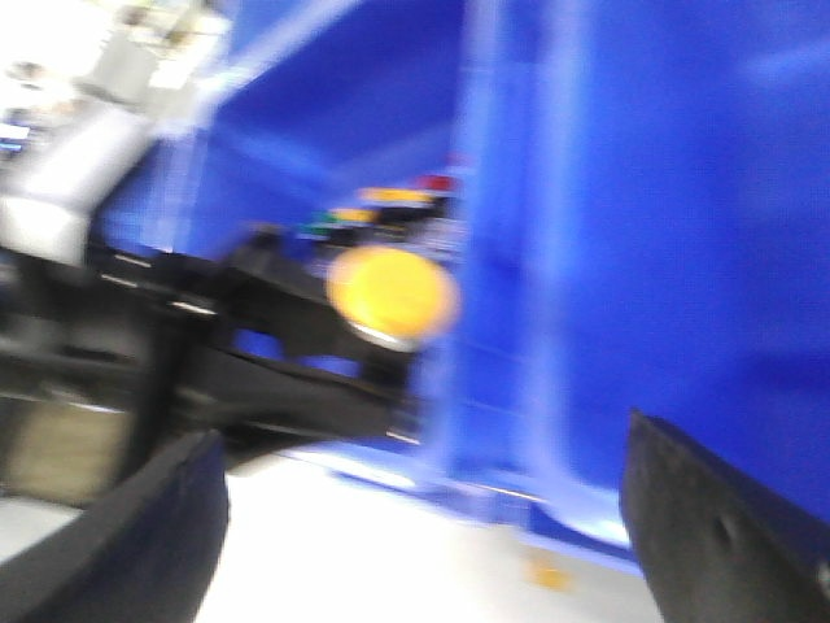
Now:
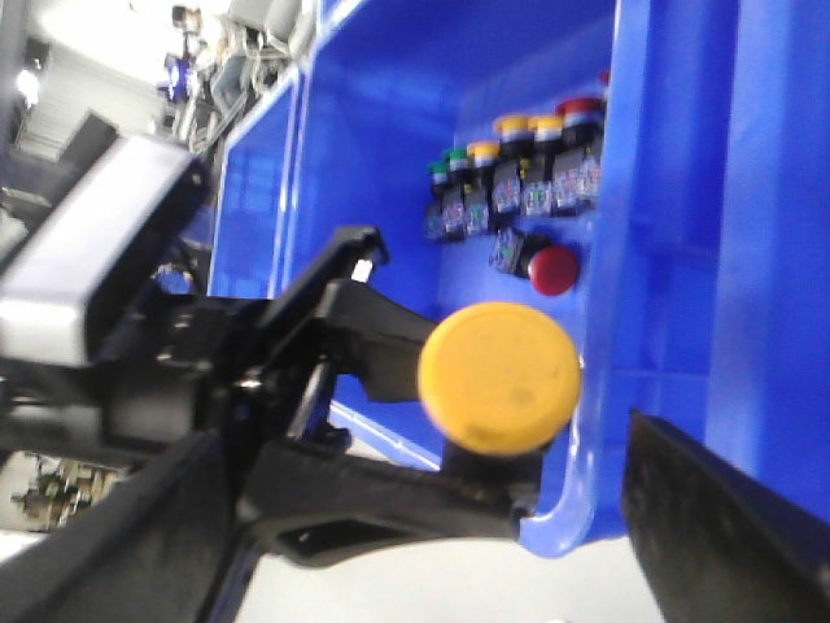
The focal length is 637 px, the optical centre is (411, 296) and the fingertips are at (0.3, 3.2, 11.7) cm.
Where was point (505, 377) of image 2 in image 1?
[407, 293]
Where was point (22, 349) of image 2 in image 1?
[23, 241]
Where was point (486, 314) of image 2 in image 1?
[397, 256]
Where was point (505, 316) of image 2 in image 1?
[408, 258]
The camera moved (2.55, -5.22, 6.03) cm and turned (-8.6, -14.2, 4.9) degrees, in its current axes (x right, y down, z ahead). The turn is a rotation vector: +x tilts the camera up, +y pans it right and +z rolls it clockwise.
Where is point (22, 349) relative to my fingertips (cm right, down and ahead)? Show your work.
Match in image 1: (23, 241)
Lens distortion: small
Corrected for the turn = (23, 241) rotated by (8.6, 14.2, -4.9) degrees = (203, 178)
Disparity in x = 203 - 22 = 181 px
Pixels from centre = 203 - 411 = -208 px
Depth = (focal length · move right - pixels from centre · move ahead) / disparity = (637 · 2.55 - (-208) · 6.03) / 181 = (1624.35 - (-1254.24)) / 181 = 2878.59 / 181 = 15.9 cm
Right of the camera = (x - centre x) · depth / focal length = (22 - 411) · 15.9 / 637 = -9.7 cm
Down from the camera = (y - centre y) · depth / focal length = (349 - 296) · 15.9 / 637 = 1.3 cm
From the fingertips = (right, down, depth) - fingertips = (-9.7, 1.3, 15.9) - (0.3, 3.2, 11.7) = (-10.0, -1.9, 4.2) cm
Is that point where the fingertips would close? no
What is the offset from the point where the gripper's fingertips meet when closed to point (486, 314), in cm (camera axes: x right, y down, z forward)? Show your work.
Match in image 1: (397, 256)
Lens distortion: small
Corrected for the turn = (397, 256) rotated by (8.6, 14.2, -4.9) degrees = (551, 150)
Disparity in y = 150 - 314 = -164 px
Pixels from centre = 150 - 296 = -146 px
Depth = (focal length · move down - pixels from centre · move ahead) / disparity = (637 · (-5.22) - (-146) · 6.03) / (-164) = (-3325.14 - (-880.38)) / (-164) = -2444.76 / (-164) = 14.9 cm
Right of the camera = (x - centre x) · depth / focal length = (486 - 411) · 14.9 / 637 = 1.8 cm
Down from the camera = (y - centre y) · depth / focal length = (314 - 296) · 14.9 / 637 = 0.4 cm
From the fingertips = (right, down, depth) - fingertips = (1.8, 0.4, 14.9) - (0.3, 3.2, 11.7) = (1.5, -2.8, 3.2) cm
Is that point where the fingertips would close? no
